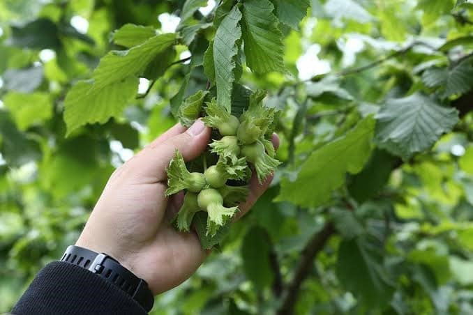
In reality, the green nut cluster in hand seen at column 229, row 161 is 6.2 centimetres wide.
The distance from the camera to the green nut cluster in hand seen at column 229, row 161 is 50.2 centimetres.
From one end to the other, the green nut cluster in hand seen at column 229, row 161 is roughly 9.4 centimetres.
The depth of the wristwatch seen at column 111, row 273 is 55.2 centimetres.
